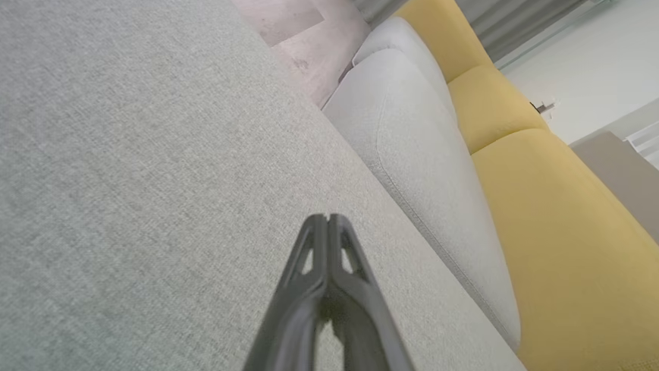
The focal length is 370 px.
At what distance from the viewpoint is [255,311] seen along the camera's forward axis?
6.90 inches

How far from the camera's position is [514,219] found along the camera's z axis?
3.733 feet

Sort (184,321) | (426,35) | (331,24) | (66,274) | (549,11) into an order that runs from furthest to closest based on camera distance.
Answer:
(549,11) > (426,35) > (331,24) > (184,321) > (66,274)

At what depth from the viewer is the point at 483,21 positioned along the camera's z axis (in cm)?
329.6

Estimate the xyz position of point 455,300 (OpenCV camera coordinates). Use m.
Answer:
(0.137, 0.125, 0.400)

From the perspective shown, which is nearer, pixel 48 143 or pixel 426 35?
pixel 48 143

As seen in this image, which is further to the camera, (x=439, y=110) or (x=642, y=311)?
(x=439, y=110)

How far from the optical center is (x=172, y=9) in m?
0.27

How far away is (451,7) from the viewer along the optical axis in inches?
100.90

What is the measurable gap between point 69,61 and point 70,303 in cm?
11.5

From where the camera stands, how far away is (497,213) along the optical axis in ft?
3.98

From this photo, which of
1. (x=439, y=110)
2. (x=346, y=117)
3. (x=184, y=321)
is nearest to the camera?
(x=184, y=321)

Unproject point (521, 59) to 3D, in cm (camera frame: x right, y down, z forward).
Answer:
(157.6, -103.6, 306.9)

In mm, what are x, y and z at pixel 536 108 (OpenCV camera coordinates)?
(1255, -470, 2259)

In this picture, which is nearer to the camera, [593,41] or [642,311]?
[642,311]

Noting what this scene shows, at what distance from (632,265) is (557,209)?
29.2 centimetres

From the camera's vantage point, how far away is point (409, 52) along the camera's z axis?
166.2 centimetres

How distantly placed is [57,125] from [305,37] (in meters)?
1.73

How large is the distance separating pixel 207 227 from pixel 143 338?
60 mm

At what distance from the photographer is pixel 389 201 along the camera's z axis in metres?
0.42

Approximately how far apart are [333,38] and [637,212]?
65.25 inches

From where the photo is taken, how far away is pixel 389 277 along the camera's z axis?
29.6 cm

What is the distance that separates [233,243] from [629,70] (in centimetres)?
243.9
